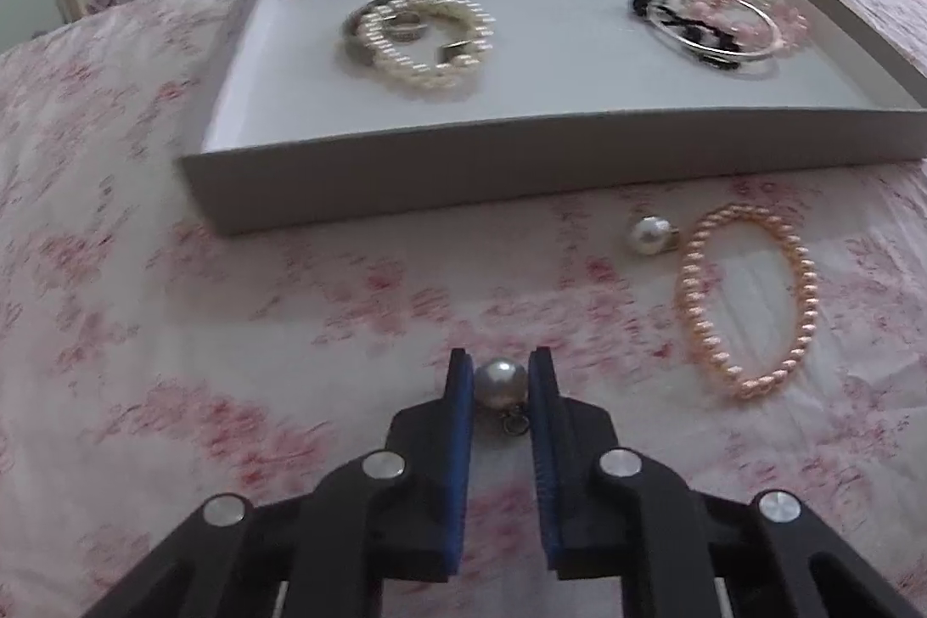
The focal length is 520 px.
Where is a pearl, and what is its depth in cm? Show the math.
Pixel: (500, 383)
Edges: (501, 358), (501, 410)
Size in the image = 410 − 358 = 52 px
Actual size ≈ 1.3 cm
Distance = focal length × actual size / size in the image = 520 × 1.3 / 52 = 13.0 cm
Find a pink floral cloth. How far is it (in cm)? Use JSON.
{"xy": [57, 341], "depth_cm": 12.3}
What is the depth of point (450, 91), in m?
0.204
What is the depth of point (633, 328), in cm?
14.2
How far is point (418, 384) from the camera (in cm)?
12.8
